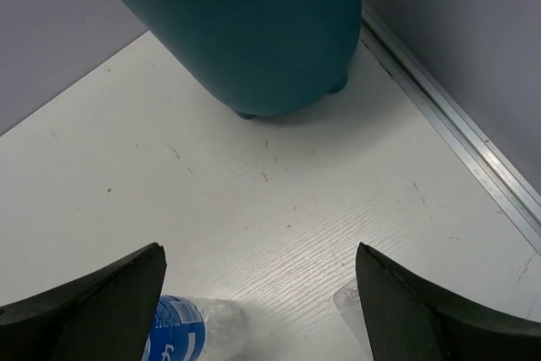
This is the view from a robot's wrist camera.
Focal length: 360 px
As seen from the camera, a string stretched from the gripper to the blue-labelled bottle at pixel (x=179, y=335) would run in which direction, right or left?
left
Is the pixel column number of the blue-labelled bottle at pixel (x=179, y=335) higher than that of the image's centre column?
no
